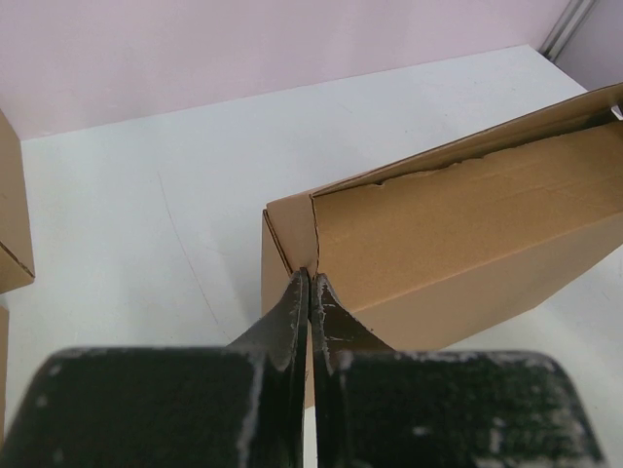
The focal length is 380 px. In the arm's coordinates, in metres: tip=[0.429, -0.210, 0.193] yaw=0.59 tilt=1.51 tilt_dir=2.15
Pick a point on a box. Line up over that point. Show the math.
Box: pixel (16, 248)
Spot straight below the gripper: (284, 398)
Gap right in the image ≈ -0.224 m
Gap up in the image ≈ 0.102 m
Image right, in the arm's axes = (cos(yaw), sin(yaw)) = (cos(0.59), sin(0.59)) = (0.831, 0.556)
Image up, in the arm's axes = (-sin(yaw), cos(yaw)) = (-0.556, 0.831)
Move = gap right * image right + gap up * image up = -0.224 * (0.831, 0.556) + 0.102 * (-0.556, 0.831) = (-0.243, -0.040) m
Goal = tip + move = (0.429, -0.210) + (-0.243, -0.040) = (0.186, -0.250) m
Distance to move = sqrt((-0.243)^2 + (-0.040)^2) = 0.246 m
Lined up before the move (within 0.02 m)? 0.246 >= 0.02, so no
